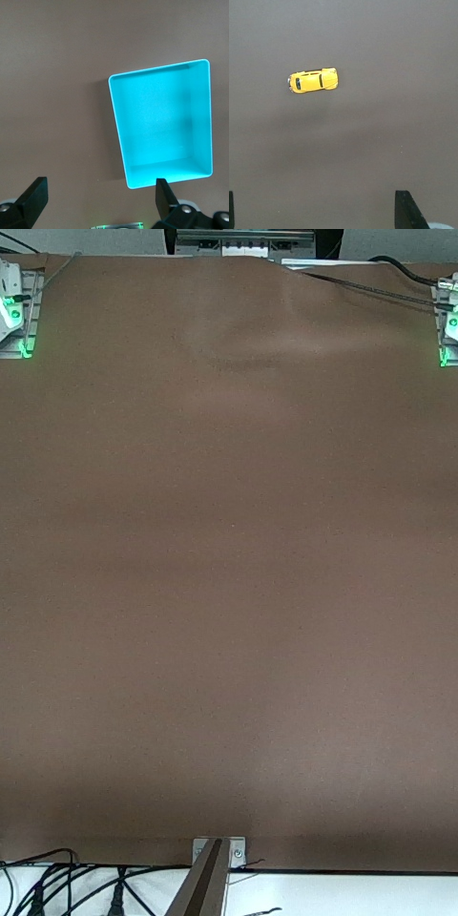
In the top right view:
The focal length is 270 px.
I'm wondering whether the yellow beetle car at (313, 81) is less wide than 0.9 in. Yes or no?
No.

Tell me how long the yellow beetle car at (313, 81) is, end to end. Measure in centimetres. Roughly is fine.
Roughly 11 cm.

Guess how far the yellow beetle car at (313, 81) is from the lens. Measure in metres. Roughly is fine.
Roughly 0.59 m.

